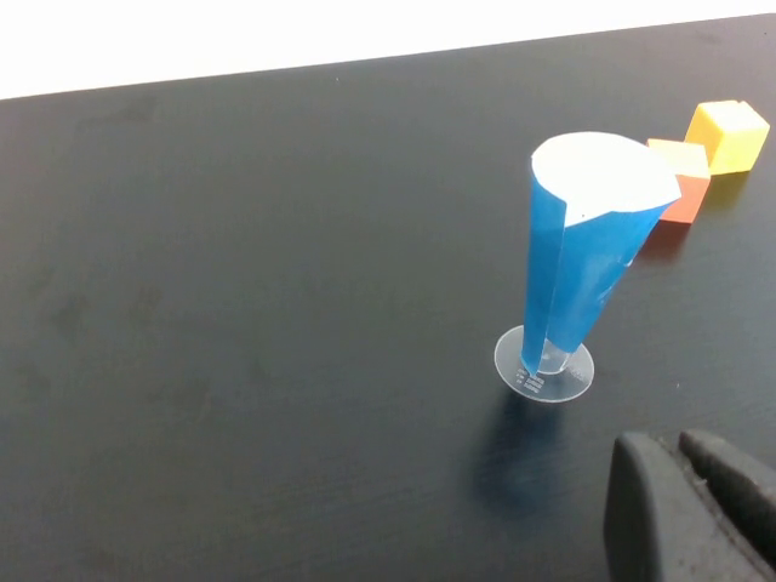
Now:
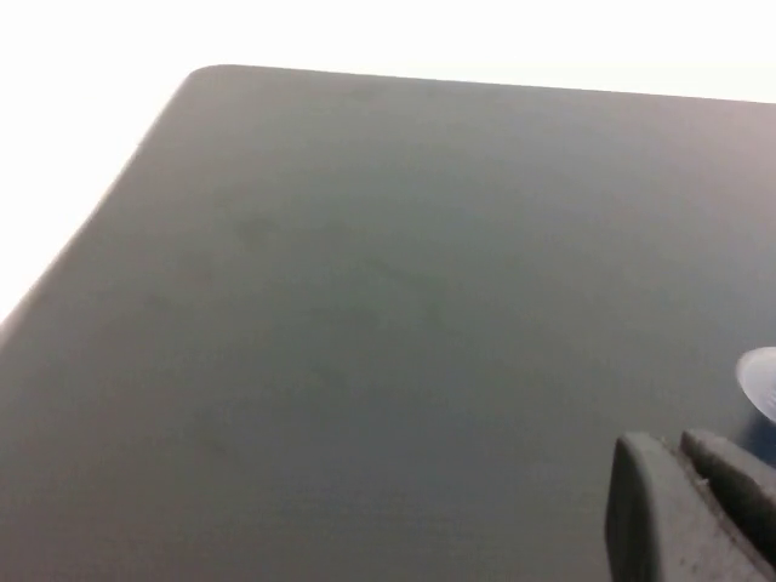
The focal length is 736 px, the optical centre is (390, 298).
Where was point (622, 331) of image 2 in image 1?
[414, 347]
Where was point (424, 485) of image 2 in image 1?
[287, 544]
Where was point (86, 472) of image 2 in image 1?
out of view
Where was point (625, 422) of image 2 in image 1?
[425, 436]
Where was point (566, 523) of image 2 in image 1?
[394, 541]
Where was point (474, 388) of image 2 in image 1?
[309, 440]
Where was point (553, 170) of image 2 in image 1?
[337, 175]
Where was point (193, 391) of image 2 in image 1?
[79, 515]
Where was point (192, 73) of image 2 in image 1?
out of view
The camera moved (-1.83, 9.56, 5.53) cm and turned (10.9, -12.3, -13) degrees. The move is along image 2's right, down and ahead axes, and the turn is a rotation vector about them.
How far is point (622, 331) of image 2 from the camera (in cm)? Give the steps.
Same point in image 1: (414, 347)
Lens distortion: small
Without the rotation = (414, 347) rotated by (-10.9, 12.3, 13) degrees = (549, 517)
Shift in y = 517 - 331 = 186 px
Pixels from centre = 517 - 298 = 219 px
Depth = (focal length * move down - pixels from centre * move ahead) / shift = (736 * 9.56 - 219 * 5.53) / 186 = (7036.16 - 1211.07) / 186 = 5825.09 / 186 = 31.3 cm
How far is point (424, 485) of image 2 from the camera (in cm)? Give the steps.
Same point in image 1: (287, 544)
Lens distortion: small
Without the rotation = (287, 544) rotated by (-10.9, 12.3, 13) degrees = (370, 692)
Shift in y = 692 - 485 = 207 px
Pixels from centre = 692 - 298 = 394 px
Depth = (focal length * move down - pixels from centre * move ahead) / shift = (736 * 9.56 - 394 * 5.53) / 207 = (7036.16 - 2178.82) / 207 = 4857.34 / 207 = 23.5 cm
